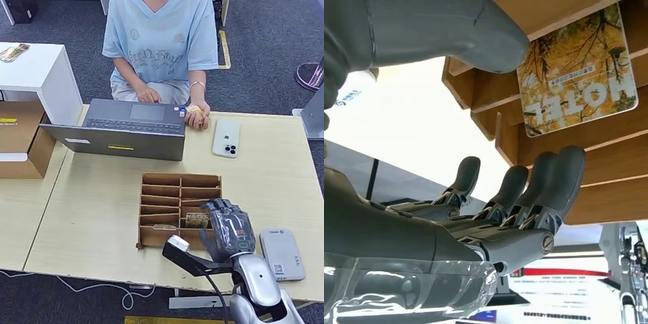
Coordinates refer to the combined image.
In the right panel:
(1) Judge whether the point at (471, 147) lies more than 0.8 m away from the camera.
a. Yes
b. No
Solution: b. No
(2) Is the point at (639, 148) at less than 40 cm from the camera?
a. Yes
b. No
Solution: a. Yes
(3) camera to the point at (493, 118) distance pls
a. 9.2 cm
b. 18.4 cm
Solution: b. 18.4 cm
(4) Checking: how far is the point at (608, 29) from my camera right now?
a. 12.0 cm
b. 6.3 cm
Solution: a. 12.0 cm
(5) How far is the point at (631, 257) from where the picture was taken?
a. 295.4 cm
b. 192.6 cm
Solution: b. 192.6 cm
